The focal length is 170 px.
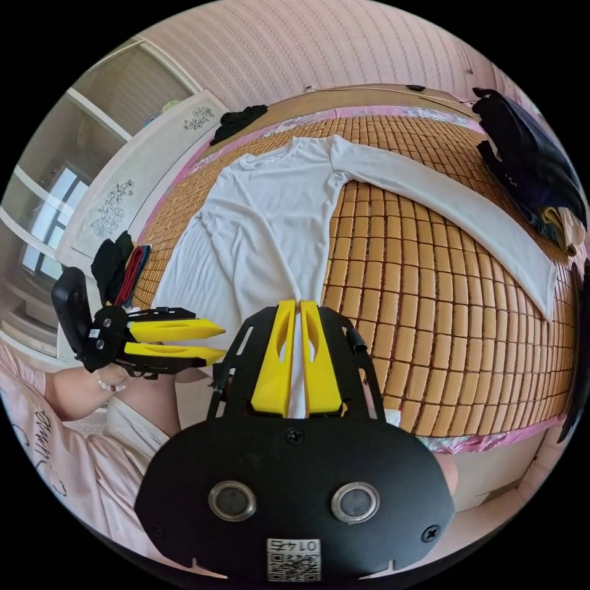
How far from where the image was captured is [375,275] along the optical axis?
0.19 metres

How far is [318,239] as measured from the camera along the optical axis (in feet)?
0.76

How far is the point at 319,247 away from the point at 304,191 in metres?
0.15

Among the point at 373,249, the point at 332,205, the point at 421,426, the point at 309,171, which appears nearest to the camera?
the point at 421,426

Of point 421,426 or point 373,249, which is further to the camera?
point 373,249

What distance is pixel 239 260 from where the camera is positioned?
0.28 meters

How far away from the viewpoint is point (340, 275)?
0.679 ft

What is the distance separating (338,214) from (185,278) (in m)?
0.33

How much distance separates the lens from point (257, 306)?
236 mm

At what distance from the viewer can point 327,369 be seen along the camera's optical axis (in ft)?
0.23

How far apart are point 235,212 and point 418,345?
15.98 inches

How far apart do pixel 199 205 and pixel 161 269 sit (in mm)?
235

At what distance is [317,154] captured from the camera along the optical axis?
1.020 feet

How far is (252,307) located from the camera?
239mm

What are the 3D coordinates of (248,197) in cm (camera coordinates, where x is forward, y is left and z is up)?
(34.7, 10.6, 23.6)

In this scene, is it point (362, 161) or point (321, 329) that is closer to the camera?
point (321, 329)

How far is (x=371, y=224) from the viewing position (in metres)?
0.21

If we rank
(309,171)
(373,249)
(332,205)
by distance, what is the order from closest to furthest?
1. (373,249)
2. (332,205)
3. (309,171)

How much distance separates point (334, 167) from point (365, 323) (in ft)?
0.95

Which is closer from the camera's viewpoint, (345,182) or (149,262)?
(345,182)

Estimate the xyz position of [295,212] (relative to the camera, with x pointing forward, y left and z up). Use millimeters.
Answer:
(271, -2, 148)

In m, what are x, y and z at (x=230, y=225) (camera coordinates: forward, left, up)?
(0.329, 0.135, 0.158)

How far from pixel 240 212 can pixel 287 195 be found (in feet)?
0.36
